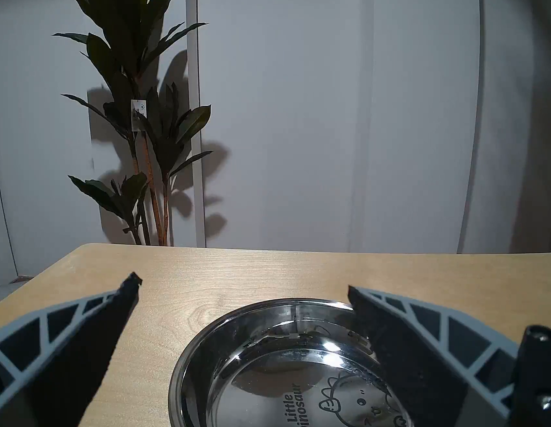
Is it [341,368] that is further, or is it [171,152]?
[171,152]

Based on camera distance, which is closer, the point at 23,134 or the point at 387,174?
the point at 387,174

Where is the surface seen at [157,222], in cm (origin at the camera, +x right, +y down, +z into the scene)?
(-53.8, 4.1, 140.1)

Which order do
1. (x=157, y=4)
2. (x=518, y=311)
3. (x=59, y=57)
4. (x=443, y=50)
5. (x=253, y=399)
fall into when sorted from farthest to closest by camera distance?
(x=59, y=57)
(x=443, y=50)
(x=157, y=4)
(x=518, y=311)
(x=253, y=399)

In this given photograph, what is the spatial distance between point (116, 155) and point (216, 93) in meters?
0.574

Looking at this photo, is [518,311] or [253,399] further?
[518,311]

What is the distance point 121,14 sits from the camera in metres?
0.974

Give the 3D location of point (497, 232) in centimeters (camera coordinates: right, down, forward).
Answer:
(126.8, 11.2, 172.8)

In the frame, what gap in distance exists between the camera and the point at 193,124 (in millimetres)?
1303

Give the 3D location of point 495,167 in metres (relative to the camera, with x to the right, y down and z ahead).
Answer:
(1.185, -0.239, 1.625)

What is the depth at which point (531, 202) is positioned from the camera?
5.506 ft

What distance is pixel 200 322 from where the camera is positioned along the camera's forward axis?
1.079 ft

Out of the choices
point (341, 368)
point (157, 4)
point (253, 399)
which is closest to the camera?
point (253, 399)

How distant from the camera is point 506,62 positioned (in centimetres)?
147.0

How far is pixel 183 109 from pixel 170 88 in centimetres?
10.8

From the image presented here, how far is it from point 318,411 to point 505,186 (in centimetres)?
190.5

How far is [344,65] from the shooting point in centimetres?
147.4

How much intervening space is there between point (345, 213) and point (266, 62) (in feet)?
2.827

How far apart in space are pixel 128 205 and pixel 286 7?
1.158 metres

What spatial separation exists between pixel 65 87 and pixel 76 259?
149.7 cm

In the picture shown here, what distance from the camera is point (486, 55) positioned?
1.464m

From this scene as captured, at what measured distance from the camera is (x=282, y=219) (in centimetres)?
170.2

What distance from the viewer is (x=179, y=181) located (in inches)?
57.74
